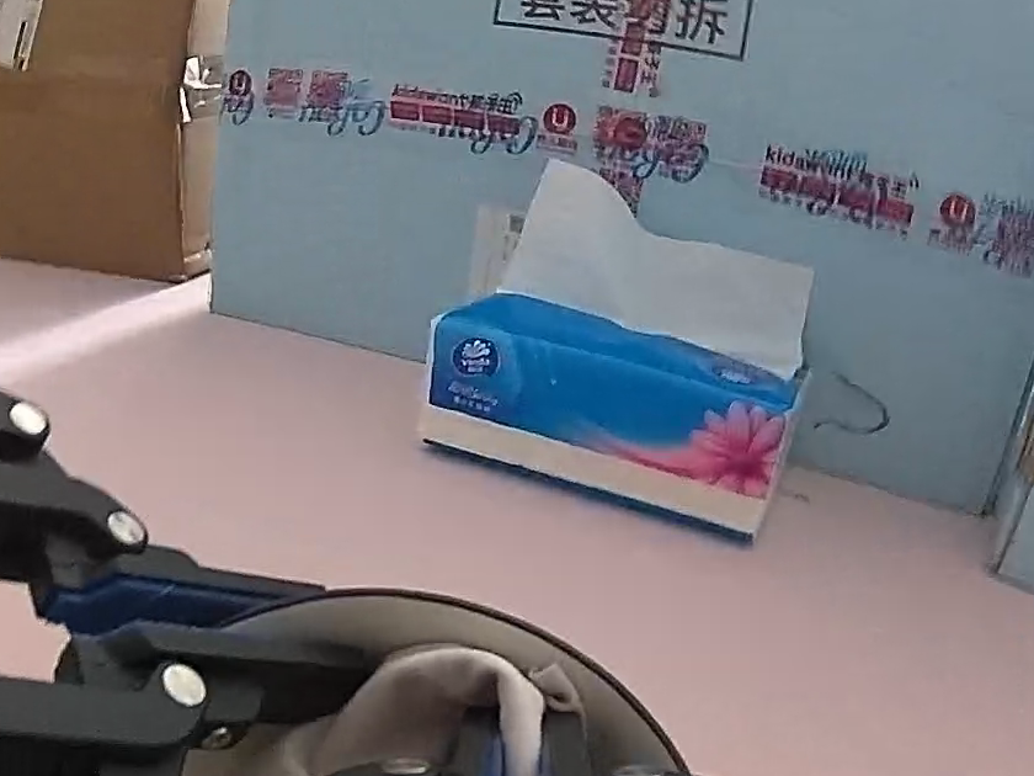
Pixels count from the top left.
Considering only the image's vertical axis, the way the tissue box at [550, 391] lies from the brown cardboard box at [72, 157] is down.
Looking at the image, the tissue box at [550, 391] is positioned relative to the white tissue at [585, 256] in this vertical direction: down.
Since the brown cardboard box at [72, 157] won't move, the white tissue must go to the left in the image to meet it.
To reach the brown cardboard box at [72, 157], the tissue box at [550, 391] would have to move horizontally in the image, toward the left.
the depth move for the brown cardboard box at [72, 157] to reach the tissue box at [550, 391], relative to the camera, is closer
